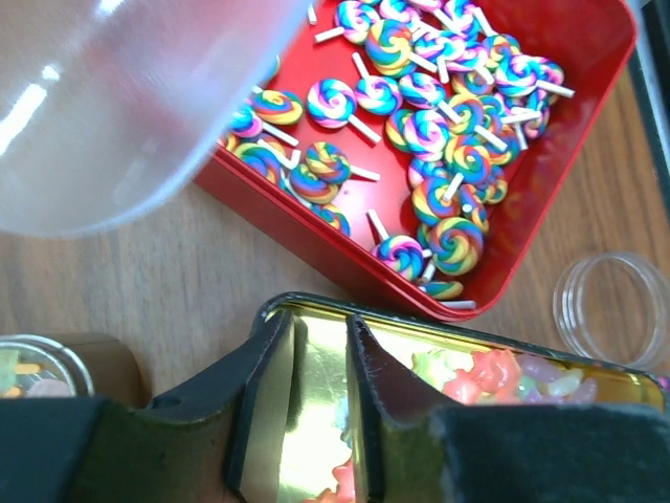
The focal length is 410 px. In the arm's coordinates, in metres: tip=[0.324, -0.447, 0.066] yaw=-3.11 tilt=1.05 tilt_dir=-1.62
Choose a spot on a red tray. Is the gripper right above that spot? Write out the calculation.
Red tray: at (587, 36)
Spot straight below the gripper: (311, 325)
Error right in the image ~ 0.142 m
Error up in the image ~ 0.152 m
Image right, in the arm's axes = (cos(yaw), sin(yaw)) = (cos(-3.11), sin(-3.11)) = (-1.000, -0.032)
Image up, in the arm's axes = (-sin(yaw), cos(yaw)) = (0.032, -1.000)
Move = error right * image right + error up * image up = 0.142 * (-1.000, -0.032) + 0.152 * (0.032, -1.000) = (-0.137, -0.157) m
Target = tip + move = (0.324, -0.447) + (-0.137, -0.157) = (0.187, -0.604) m
Length of the move = sqrt((-0.137)**2 + (-0.157)**2) = 0.208 m
Lined up (within 0.02 m)? 0.208 >= 0.02, so no
